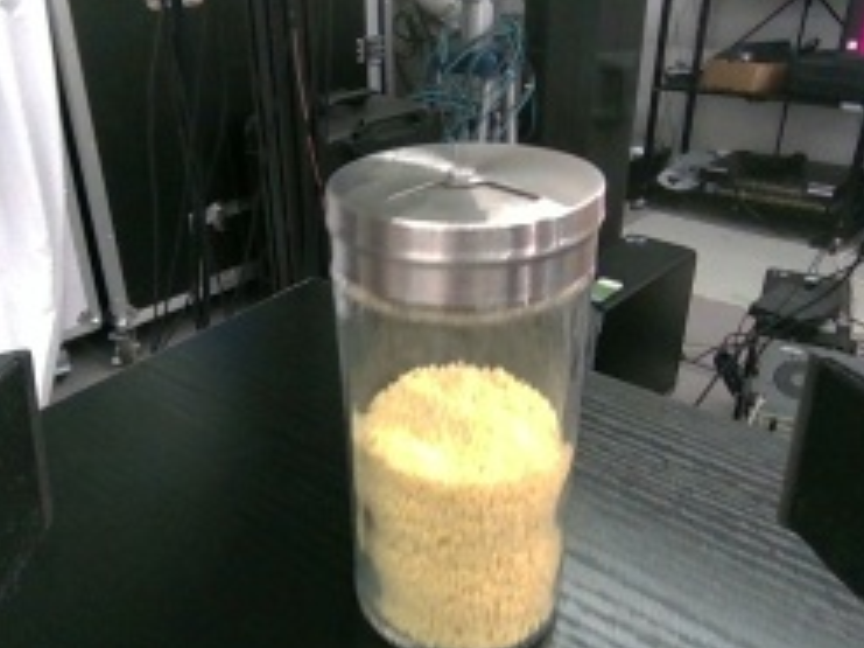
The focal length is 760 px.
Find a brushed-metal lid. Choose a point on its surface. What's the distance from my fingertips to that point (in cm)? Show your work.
Where the fingertips would meet: at (402, 375), depth ≈ 11.2 cm
Brushed-metal lid: at (463, 222), depth ≈ 11.7 cm
Ahead = object depth - fingertip depth = 11.7 - 11.2 = 0.5 cm
Right of the fingertips ≈ 1.0 cm
Down from the fingertips ≈ -2.3 cm
Distance = sqrt(ahead^2 + right^2 + down^2) = sqrt(0.5^2 + 1.0^2 + (-2.3)^2) = 2.6 cm
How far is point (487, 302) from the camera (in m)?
0.122
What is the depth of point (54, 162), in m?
1.651
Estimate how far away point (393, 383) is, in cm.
13.5
